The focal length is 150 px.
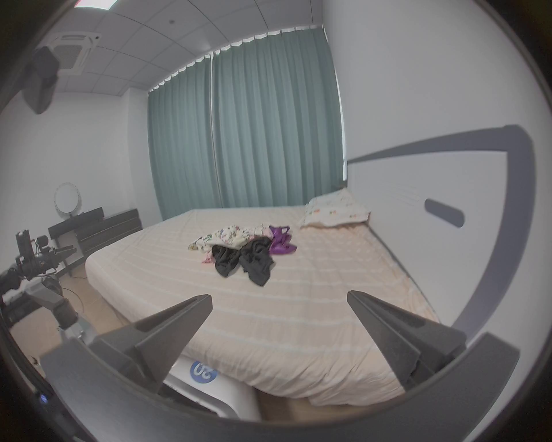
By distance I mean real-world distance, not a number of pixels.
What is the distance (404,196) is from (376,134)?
1.381 feet

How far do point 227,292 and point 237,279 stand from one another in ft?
0.242

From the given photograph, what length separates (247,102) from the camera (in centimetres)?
159.9

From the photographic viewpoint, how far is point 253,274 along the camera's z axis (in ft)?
1.728

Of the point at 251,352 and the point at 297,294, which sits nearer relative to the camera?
the point at 251,352

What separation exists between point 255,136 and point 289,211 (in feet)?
3.701

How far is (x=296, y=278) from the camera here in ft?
1.651

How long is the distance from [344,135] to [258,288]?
1615mm

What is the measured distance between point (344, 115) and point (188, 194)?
8.217 ft

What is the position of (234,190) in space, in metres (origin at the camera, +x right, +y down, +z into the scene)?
(-0.596, -0.446, 2.061)

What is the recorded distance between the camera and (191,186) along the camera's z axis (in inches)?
87.21

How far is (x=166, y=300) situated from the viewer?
1.356 ft

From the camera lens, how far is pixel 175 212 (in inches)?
98.15

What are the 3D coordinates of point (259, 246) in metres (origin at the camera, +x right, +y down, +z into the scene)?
(-0.073, 0.110, 0.665)

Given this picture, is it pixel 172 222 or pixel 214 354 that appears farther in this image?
pixel 172 222

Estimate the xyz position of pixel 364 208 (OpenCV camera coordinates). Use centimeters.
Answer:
(54.8, -8.0, 83.9)

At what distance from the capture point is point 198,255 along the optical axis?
2.335ft

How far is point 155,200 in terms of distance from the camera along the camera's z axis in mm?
2470

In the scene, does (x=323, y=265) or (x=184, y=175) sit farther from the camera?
(x=184, y=175)

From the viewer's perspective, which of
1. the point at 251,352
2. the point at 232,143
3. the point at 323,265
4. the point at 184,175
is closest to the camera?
the point at 251,352

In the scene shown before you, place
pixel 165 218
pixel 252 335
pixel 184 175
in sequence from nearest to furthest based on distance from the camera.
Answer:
pixel 252 335 → pixel 184 175 → pixel 165 218

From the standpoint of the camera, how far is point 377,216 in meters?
0.668

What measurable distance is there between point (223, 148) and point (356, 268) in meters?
2.094
